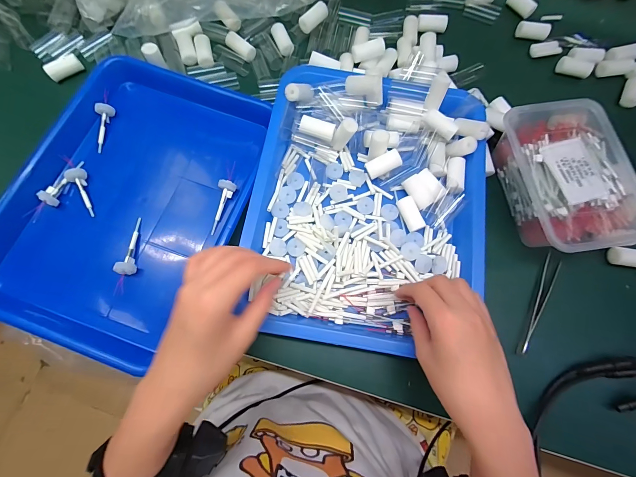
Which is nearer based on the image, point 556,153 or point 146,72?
point 556,153

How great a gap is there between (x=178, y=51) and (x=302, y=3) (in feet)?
0.610

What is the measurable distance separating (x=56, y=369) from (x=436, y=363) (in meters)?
1.271

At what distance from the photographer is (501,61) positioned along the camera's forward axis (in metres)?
0.442

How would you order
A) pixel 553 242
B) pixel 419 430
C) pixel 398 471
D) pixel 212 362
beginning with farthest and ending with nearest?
pixel 419 430
pixel 398 471
pixel 553 242
pixel 212 362

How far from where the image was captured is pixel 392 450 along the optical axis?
0.399 metres

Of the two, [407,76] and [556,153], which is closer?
[556,153]

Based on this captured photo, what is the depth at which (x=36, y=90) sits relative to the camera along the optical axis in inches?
18.57

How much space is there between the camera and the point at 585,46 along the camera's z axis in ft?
1.426

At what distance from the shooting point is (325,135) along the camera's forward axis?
1.178 feet

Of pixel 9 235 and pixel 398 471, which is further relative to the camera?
pixel 398 471

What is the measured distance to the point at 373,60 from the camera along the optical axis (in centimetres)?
41.0

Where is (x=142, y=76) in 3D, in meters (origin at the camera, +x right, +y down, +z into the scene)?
(-0.235, -0.217, 0.396)

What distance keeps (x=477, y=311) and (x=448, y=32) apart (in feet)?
1.411

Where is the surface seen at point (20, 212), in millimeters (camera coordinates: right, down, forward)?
(-334, -29, 333)

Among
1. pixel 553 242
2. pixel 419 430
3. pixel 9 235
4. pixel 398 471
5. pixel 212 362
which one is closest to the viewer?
pixel 212 362

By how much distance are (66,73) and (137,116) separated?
112 mm

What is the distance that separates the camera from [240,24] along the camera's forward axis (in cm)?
43.0

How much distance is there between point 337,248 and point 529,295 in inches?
9.10

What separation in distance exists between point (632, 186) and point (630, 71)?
236mm

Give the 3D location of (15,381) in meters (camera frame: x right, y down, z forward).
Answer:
(-1.014, 0.480, 0.994)

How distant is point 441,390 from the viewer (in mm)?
241

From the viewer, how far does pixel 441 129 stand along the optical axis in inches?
13.70
